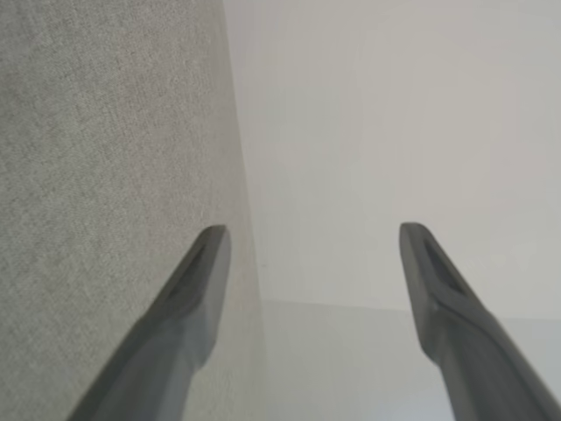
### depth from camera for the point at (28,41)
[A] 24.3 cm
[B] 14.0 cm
[B] 14.0 cm

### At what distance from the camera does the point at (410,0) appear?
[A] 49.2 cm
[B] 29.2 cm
[A] 49.2 cm

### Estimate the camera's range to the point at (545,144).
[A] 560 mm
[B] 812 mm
[A] 560 mm

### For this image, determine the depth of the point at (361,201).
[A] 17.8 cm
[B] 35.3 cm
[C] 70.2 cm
[C] 70.2 cm

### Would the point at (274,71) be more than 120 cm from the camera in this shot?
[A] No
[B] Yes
[A] No

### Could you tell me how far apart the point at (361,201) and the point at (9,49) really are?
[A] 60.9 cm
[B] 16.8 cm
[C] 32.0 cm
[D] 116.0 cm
[A] 60.9 cm

